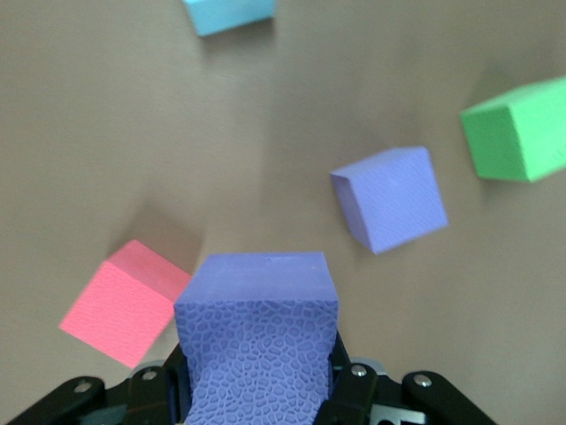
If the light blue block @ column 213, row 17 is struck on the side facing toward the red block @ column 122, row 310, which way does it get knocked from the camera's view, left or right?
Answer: Right.
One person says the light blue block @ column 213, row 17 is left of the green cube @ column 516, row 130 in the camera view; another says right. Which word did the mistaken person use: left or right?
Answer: Right.
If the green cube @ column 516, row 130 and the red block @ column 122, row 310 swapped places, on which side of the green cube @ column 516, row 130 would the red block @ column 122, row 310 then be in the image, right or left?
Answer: Right.
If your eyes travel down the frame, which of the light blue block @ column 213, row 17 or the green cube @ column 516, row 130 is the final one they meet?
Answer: The green cube.
